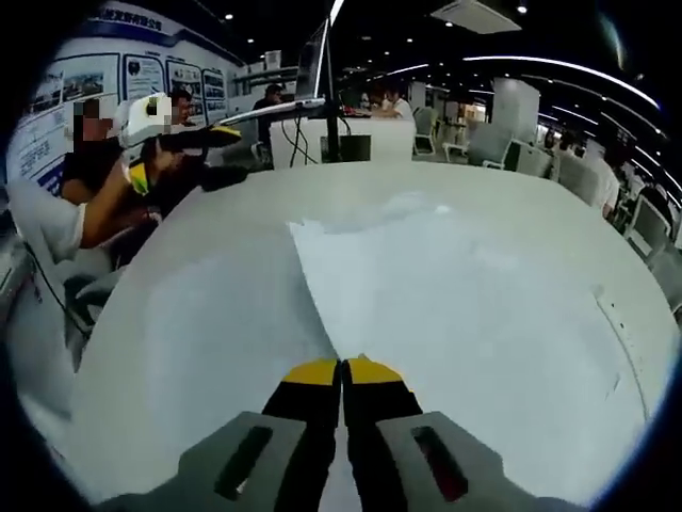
[request] Need to know the nearer one: the spot at <467, 212> or the spot at <449, 338>. Reply in plain English.
[reply] Between the spot at <449, 338> and the spot at <467, 212>, the nearer to the camera turns out to be the spot at <449, 338>.
[request] depth check: the spot at <305, 192> vs the spot at <245, 404>, which is farther
Reply in plain English.
[reply] Comparing the spot at <305, 192> with the spot at <245, 404>, the object at greater depth is the spot at <305, 192>.
[request] what is distance of the spot at <356, 141> to the camera
Reply in plain English.
[reply] From where the picture was taken, the spot at <356, 141> is about 1609 mm away.
[request] Range to the spot at <428, 305>? Reply in plain English.
[reply] From the viewpoint of this photo, the spot at <428, 305> is 155 mm away.
[request] Estimate the camera's range to the spot at <413, 317>. Reply in plain English.
[reply] Measured from the camera, the spot at <413, 317> is 147 mm away.
